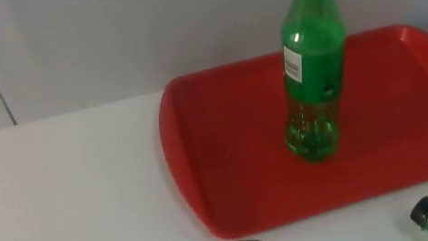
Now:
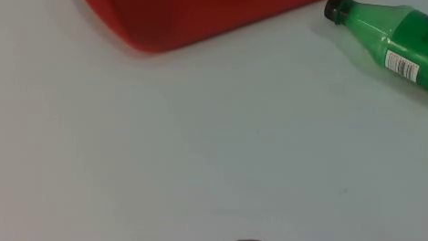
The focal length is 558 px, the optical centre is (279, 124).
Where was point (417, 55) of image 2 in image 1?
out of view
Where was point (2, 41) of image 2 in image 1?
[86, 204]
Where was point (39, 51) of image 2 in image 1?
[121, 221]
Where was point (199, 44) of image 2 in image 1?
[278, 229]
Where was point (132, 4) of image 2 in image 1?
[215, 173]
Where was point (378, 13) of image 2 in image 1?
out of view
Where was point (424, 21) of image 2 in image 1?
out of view
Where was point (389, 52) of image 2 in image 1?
out of view
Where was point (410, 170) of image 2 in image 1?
out of view
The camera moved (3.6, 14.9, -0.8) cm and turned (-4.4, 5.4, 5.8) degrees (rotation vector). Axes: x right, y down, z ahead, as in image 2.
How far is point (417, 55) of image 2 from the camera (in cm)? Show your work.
In image 1: out of view, so can't triangulate
Depth ≈ 50.4 cm
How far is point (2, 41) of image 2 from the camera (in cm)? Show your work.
In image 1: (86, 204)
Lens distortion: small
Corrected for the turn = (86, 204) rotated by (4.4, -5.4, -5.8) degrees = (35, 185)
Disparity in y = 185 - 41 = 144 px
Pixels from centre = 185 - 124 = 61 px
Depth = (focal length × move down - pixels from centre × move ahead) / disparity = (558 × 14.9 - 61 × (-0.8)) / 144 = (8314.2 - (-48.8)) / 144 = 8363 / 144 = 58.1 cm
